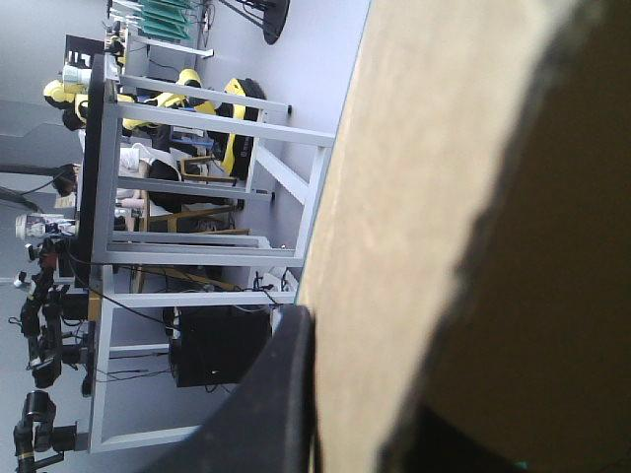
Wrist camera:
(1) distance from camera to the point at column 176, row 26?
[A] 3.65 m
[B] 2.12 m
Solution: [A] 3.65 m
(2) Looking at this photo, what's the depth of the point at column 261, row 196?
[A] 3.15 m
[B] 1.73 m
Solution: [A] 3.15 m
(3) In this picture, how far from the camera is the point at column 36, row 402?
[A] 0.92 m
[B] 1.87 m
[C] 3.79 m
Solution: [B] 1.87 m
